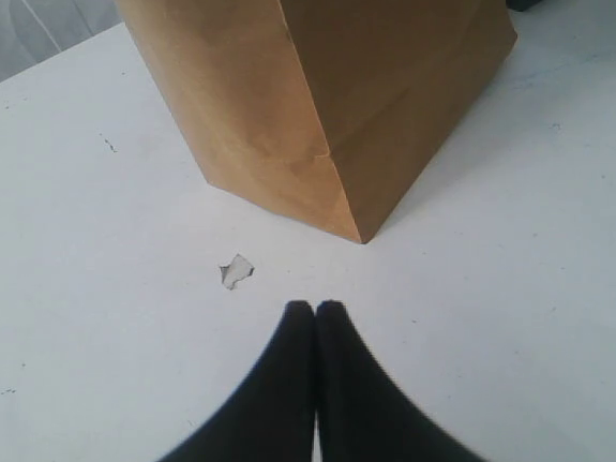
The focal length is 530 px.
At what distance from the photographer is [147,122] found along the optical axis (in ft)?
1.53

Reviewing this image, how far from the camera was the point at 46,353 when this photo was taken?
312 mm

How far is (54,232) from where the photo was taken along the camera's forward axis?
0.39m

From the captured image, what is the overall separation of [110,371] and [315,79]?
190mm

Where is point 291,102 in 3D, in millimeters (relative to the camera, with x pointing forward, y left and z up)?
(246, 8, 61)

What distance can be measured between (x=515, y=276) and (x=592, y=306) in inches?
1.41

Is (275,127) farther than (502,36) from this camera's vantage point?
No

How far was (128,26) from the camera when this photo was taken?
28.4 cm

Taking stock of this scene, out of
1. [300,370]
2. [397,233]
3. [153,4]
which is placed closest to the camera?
[300,370]

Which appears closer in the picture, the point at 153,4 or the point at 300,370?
the point at 300,370

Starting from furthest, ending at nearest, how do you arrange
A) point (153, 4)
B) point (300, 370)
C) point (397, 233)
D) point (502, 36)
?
1. point (502, 36)
2. point (397, 233)
3. point (153, 4)
4. point (300, 370)

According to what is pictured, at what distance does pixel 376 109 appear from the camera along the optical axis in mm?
276

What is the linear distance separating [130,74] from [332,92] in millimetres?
373

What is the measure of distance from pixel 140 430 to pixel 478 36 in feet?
0.99

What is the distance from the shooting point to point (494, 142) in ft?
1.11

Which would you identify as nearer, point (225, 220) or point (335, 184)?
point (335, 184)

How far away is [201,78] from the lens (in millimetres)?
271

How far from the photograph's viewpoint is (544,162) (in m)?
0.32

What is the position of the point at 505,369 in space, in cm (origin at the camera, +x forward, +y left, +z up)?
(24.0, -8.7, -6.1)

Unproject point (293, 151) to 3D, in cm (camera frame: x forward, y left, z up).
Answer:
(27.5, 0.8, 4.2)

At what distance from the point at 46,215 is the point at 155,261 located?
124mm

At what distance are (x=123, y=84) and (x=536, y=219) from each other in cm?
42.2

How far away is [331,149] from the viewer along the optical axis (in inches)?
10.15
